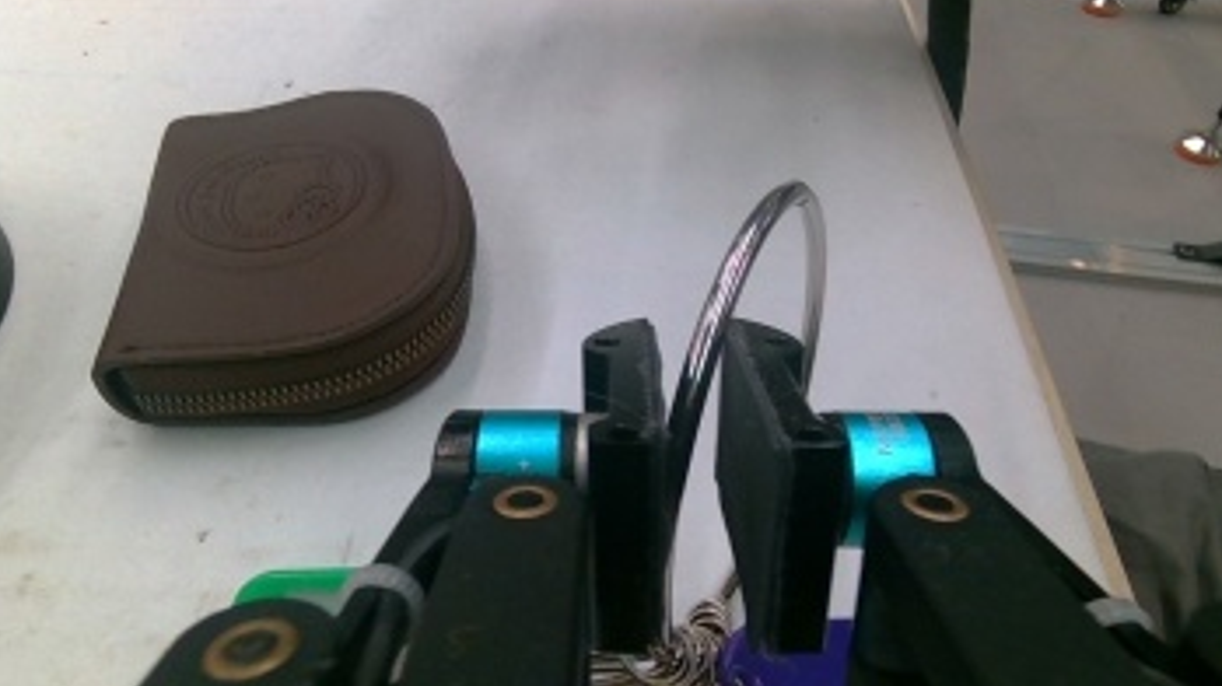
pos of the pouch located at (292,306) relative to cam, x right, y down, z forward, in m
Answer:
(-0.075, -0.016, 0.173)
